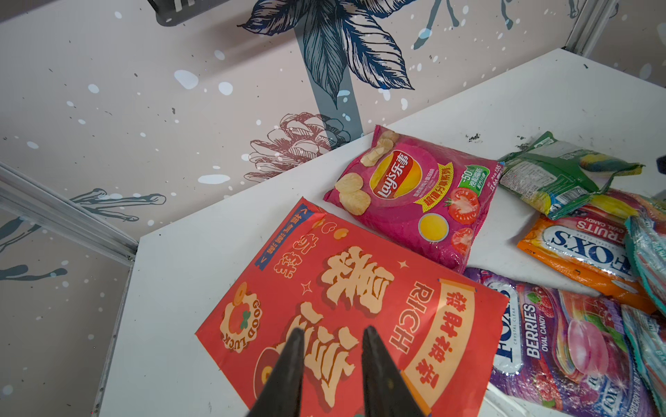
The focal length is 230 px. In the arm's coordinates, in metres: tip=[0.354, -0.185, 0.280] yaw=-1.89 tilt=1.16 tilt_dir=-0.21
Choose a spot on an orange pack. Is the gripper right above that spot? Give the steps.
Orange pack: at (329, 280)
Going straight down, the gripper lands at: (378, 385)
Offset right in the image ≈ -0.031 m
Offset up in the image ≈ 0.077 m
Image right, in the arm's axes = (cos(yaw), sin(yaw)) = (cos(-1.89), sin(-1.89)) = (-0.314, -0.949)
Image up, in the arm's axes = (-sin(yaw), cos(yaw)) = (0.949, -0.314)
Move = offset right * image right + offset up * image up = -0.031 * (-0.314, -0.949) + 0.077 * (0.949, -0.314) = (0.083, 0.005) m
Target = tip + move = (0.354, -0.185) + (0.083, 0.005) = (0.437, -0.180) m
Length of the move = sqrt(0.083^2 + 0.005^2) = 0.083 m
Lined up (within 0.02 m)? 0.083 >= 0.02, so no
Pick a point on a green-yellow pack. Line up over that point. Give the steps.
Green-yellow pack: at (556, 174)
Going straight down, the gripper lands at: (378, 385)
Offset right in the image ≈ 0.290 m
Offset up in the image ≈ 0.222 m
Image right, in the arm's axes = (cos(yaw), sin(yaw)) = (cos(-1.89), sin(-1.89)) = (-0.314, -0.949)
Image up, in the arm's axes = (-sin(yaw), cos(yaw)) = (0.949, -0.314)
Move = offset right * image right + offset up * image up = 0.290 * (-0.314, -0.949) + 0.222 * (0.949, -0.314) = (0.120, -0.345) m
Target = tip + move = (0.354, -0.185) + (0.120, -0.345) = (0.474, -0.530) m
Length of the move = sqrt(0.120^2 + (-0.345)^2) = 0.365 m
Lined up already (within 0.02 m)? 0.365 >= 0.02, so no
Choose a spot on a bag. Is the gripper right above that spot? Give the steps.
Bag: at (415, 188)
Going straight down, the gripper lands at: (378, 385)
Offset right in the image ≈ 0.094 m
Offset up in the image ≈ 0.235 m
Image right, in the arm's axes = (cos(yaw), sin(yaw)) = (cos(-1.89), sin(-1.89)) = (-0.314, -0.949)
Image up, in the arm's axes = (-sin(yaw), cos(yaw)) = (0.949, -0.314)
Move = offset right * image right + offset up * image up = 0.094 * (-0.314, -0.949) + 0.235 * (0.949, -0.314) = (0.193, -0.163) m
Target = tip + move = (0.354, -0.185) + (0.193, -0.163) = (0.547, -0.348) m
Length of the move = sqrt(0.193^2 + (-0.163)^2) = 0.253 m
Lined up (within 0.02 m)? 0.253 >= 0.02, so no
